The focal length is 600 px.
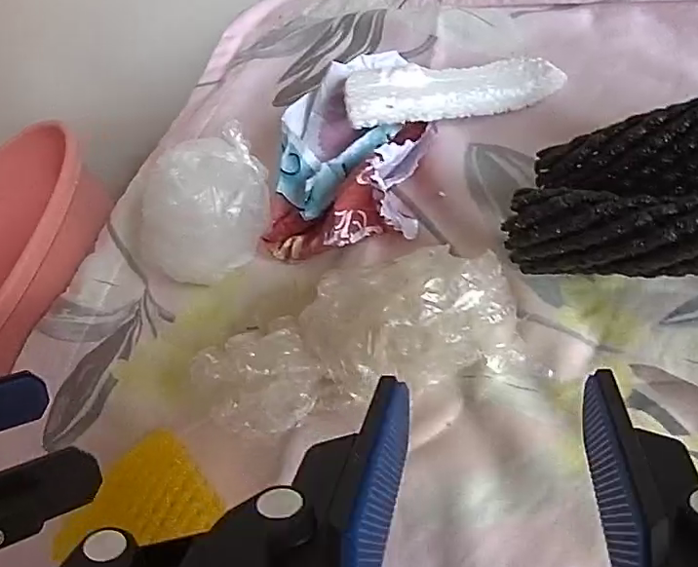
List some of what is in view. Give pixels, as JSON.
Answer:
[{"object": "black foam net", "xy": [678, 199]}, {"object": "yellow foam fruit net", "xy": [161, 486]}, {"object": "clear plastic wrap", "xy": [395, 335]}]

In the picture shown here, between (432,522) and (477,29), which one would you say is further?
(477,29)

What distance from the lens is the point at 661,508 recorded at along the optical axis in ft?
0.240

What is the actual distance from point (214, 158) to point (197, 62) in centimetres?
57.6

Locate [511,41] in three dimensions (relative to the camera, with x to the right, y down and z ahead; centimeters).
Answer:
(7.8, -12.2, 27.5)

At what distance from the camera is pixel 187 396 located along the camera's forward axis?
23.8 centimetres

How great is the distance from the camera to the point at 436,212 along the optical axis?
9.24 inches

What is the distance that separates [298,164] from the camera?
0.252m

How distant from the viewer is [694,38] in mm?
226

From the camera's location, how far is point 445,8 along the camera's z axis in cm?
29.9

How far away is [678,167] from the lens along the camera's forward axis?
0.506 ft

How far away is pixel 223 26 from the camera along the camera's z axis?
0.714 metres

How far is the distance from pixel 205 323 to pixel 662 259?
0.186 m

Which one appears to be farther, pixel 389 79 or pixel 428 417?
pixel 389 79

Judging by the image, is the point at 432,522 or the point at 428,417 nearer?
the point at 432,522

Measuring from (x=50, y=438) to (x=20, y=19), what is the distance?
24.93 inches

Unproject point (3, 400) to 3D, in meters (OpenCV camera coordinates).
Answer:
(-0.126, 0.043, 0.187)

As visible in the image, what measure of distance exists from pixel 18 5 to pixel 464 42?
65.1 centimetres
